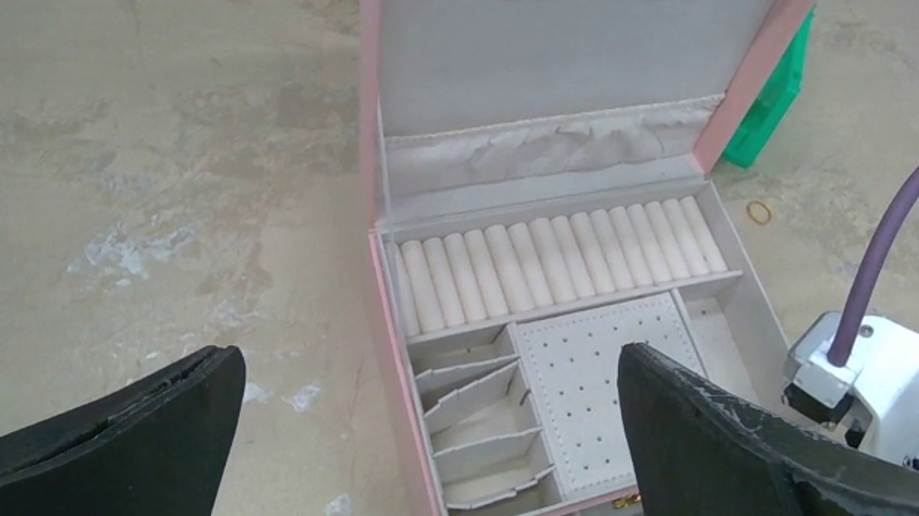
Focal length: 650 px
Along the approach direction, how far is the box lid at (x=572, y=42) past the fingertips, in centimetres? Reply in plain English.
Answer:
The axial distance from the jaws to the box lid at (x=572, y=42) is 21.1cm.
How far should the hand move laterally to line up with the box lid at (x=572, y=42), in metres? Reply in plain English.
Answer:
The horizontal offset in the image from the tool tip to the box lid at (x=572, y=42) is 0.063m to the right.
